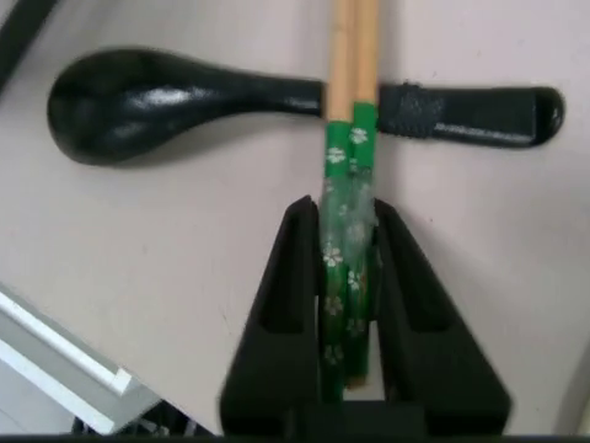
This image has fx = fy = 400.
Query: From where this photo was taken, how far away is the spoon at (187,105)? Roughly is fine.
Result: 12 cm.
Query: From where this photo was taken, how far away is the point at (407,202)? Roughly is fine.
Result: 13 cm.
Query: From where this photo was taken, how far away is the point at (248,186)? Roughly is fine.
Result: 14 cm.
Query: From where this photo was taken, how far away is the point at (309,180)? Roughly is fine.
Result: 14 cm.
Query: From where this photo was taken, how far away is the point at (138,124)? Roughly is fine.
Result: 13 cm.
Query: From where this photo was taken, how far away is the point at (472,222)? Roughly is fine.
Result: 13 cm.
